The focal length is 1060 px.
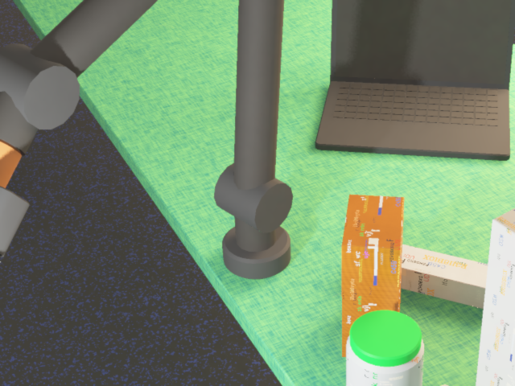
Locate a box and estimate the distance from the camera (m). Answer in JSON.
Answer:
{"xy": [371, 258], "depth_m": 1.210}

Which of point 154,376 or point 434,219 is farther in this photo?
point 154,376

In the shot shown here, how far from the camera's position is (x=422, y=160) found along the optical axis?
164.7 centimetres

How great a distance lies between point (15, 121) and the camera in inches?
43.47

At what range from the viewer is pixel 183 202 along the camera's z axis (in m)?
1.588

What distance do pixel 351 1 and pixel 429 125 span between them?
255 millimetres

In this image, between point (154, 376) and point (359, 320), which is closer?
point (359, 320)

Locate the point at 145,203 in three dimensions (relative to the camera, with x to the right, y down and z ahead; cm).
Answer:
(-28.9, 2.8, 274.4)

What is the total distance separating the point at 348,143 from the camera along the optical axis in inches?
65.88

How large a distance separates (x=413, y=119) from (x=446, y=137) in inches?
2.86

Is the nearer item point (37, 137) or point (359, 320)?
point (359, 320)

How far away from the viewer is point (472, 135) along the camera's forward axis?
5.495 feet

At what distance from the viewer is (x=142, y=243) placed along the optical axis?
2.611 m

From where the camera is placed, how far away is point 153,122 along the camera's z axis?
69.89 inches

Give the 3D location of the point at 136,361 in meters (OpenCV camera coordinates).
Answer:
(-0.259, 0.361, 2.279)

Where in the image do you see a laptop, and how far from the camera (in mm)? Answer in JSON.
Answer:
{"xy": [420, 78], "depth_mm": 1803}

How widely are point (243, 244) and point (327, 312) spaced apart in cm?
14.8

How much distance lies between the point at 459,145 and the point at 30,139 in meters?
0.767

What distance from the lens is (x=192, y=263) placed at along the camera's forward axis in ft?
8.329
